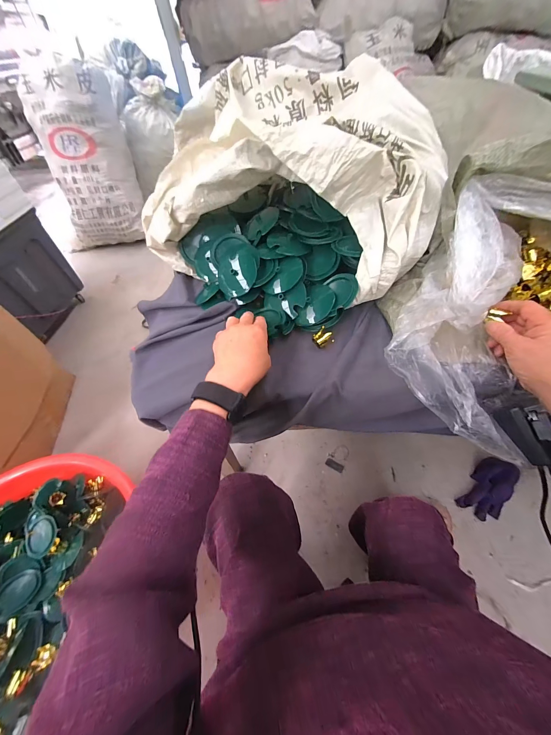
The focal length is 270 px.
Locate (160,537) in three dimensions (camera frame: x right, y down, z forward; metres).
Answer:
(-0.095, 0.141, 0.224)

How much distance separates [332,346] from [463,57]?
2.344 meters

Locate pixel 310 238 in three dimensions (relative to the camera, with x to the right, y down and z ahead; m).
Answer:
(0.060, -0.223, 0.466)

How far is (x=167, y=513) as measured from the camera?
0.236 m

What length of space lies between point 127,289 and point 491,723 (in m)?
1.690

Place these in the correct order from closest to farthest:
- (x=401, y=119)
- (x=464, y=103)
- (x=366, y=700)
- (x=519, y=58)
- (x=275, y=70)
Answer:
1. (x=366, y=700)
2. (x=401, y=119)
3. (x=275, y=70)
4. (x=464, y=103)
5. (x=519, y=58)

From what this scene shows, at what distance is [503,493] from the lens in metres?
0.674

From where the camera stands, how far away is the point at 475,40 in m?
1.581

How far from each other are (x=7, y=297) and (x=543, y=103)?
5.441 ft

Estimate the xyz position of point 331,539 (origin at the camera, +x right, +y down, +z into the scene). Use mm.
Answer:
(139, 429, 672)

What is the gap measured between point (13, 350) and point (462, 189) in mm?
1113

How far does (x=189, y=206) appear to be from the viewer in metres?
0.435

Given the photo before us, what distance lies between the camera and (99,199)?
4.829 ft

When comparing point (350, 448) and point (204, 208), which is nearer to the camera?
point (204, 208)

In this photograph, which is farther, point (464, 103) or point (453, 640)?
point (464, 103)

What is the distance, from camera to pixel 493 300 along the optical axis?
1.159 feet

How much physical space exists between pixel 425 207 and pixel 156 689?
57.5cm

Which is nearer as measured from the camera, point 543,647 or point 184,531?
point 184,531

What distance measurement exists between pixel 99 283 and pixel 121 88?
121.7 centimetres

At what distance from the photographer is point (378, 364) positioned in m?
0.377

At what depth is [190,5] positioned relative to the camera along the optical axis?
1.558 meters

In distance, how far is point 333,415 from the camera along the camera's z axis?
16.23 inches

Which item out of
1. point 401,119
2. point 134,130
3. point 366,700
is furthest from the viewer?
point 134,130
